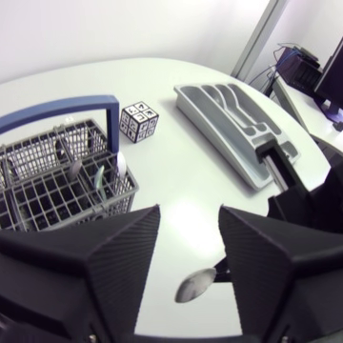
**Question:** Depth estimate for the small black-and-white marker cube at (139, 121), please. Give it in millimeters. Roughly is fine.
**Answer:** 437

**Question:** Determine the physical width of the small black-and-white marker cube at (139, 121). Give it in millimeters. Roughly is fine.
**Answer:** 84

